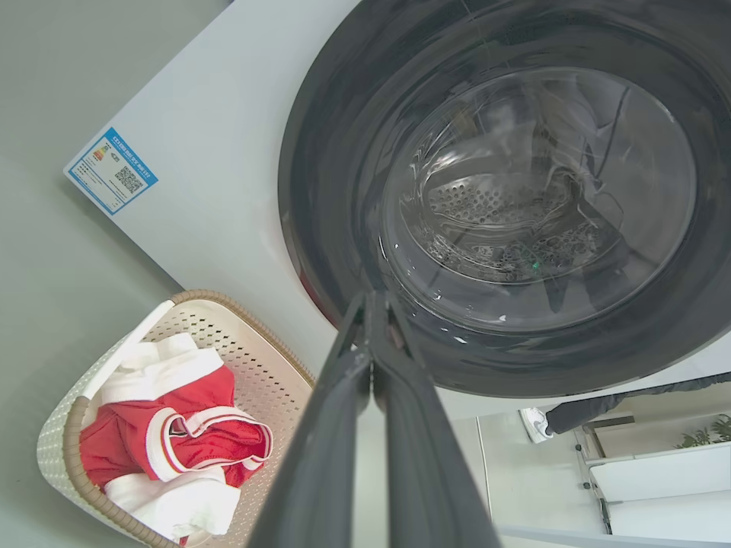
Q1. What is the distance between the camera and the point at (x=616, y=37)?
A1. 27.6cm.

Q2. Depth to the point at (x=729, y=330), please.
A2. 37.0cm.

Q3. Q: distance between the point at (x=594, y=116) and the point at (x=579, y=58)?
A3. 6.2cm.

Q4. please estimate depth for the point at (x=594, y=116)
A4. 33.7cm.

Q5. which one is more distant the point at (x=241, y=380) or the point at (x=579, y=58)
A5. The point at (x=241, y=380).

